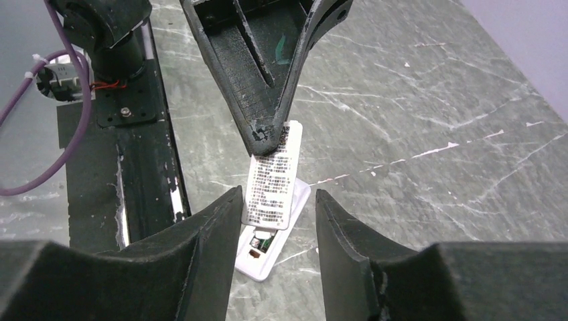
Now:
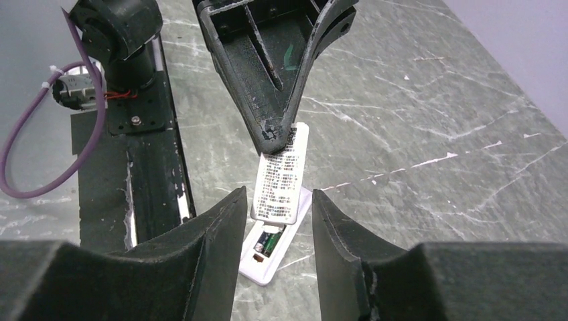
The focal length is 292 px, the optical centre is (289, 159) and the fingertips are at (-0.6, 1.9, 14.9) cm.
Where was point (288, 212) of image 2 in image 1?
[280, 218]
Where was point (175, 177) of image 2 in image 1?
[167, 171]
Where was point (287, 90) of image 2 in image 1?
[279, 86]
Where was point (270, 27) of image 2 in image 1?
[260, 17]
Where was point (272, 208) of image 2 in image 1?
[263, 213]
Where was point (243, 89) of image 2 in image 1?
[231, 86]
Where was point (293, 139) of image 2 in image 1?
[285, 139]
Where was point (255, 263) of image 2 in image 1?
[251, 259]
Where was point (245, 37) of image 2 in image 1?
[233, 27]
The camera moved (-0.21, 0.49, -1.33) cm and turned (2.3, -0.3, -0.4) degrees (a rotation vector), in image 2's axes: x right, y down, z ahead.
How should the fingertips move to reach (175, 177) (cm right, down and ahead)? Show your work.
Same point in image 1: (167, 171)
Lens distortion: small
Corrected for the turn = (167, 171) rotated by (-2.3, 0.3, 0.4) degrees = (168, 182)
Parallax in x = 168 - 175 = -7 px, too small to triangulate
Depth ≈ 37.7 cm
Right of the camera = (x - centre x) * depth / focal length = (175 - 289) * 37.7 / 292 = -14.7 cm
Down from the camera = (y - centre y) * depth / focal length = (177 - 159) * 37.7 / 292 = 2.3 cm
Offset = (right, down, depth) - fingertips = (-14.7, 2.3, 37.7) - (-0.6, 1.9, 14.9) = (-14.1, 0.4, 22.8) cm
Between the fingers? no
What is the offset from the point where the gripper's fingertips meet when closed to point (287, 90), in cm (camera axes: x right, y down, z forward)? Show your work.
Same point in image 1: (279, 86)
Lens distortion: small
Corrected for the turn = (279, 86) rotated by (-2.3, 0.3, 0.4) degrees = (281, 98)
Parallax in y = 98 - 90 = 8 px, too small to triangulate
Depth ≈ 16.1 cm
Right of the camera = (x - centre x) * depth / focal length = (287 - 289) * 16.1 / 292 = -0.1 cm
Down from the camera = (y - centre y) * depth / focal length = (90 - 159) * 16.1 / 292 = -3.8 cm
Offset = (right, down, depth) - fingertips = (-0.1, -3.8, 16.1) - (-0.6, 1.9, 14.9) = (0.5, -5.7, 1.2) cm
Between the fingers? no
